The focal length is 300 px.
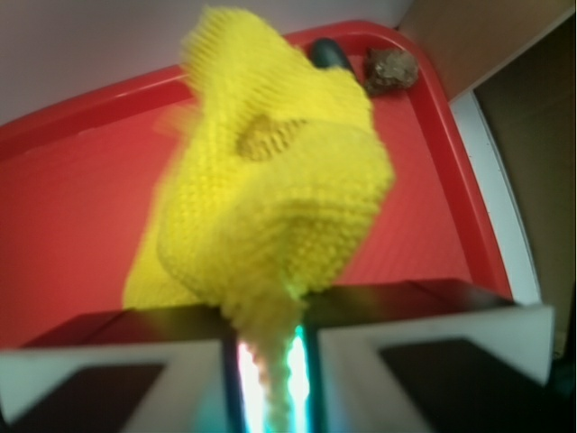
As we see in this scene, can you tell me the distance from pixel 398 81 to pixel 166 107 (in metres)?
0.161

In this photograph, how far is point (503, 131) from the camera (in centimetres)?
21.2

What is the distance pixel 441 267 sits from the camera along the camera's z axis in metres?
0.210

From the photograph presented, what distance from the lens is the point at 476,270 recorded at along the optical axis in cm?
20.6

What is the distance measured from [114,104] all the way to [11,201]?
0.101 metres

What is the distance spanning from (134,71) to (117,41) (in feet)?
0.093

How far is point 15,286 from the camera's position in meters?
0.190

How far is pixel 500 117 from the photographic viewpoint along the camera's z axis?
0.690ft

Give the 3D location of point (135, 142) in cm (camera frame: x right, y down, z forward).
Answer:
(-9.6, -5.4, 20.4)

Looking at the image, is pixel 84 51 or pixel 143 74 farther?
pixel 143 74

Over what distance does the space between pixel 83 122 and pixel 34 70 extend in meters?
0.043

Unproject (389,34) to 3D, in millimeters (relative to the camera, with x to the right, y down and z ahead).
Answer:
(84, -136, 208)

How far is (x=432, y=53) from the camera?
198 millimetres

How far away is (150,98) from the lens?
0.201m

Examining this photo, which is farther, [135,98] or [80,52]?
[135,98]

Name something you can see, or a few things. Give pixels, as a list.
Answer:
- cloth (271,179)

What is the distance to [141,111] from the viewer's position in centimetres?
20.5
